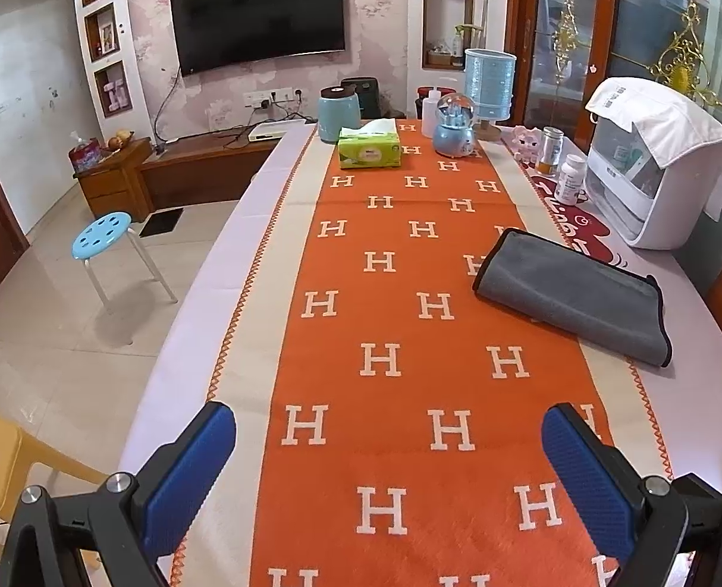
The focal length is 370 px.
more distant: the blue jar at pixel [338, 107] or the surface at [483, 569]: The blue jar at pixel [338, 107].
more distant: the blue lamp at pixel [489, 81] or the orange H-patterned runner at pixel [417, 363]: The blue lamp.
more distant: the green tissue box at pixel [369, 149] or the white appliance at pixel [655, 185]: The green tissue box.
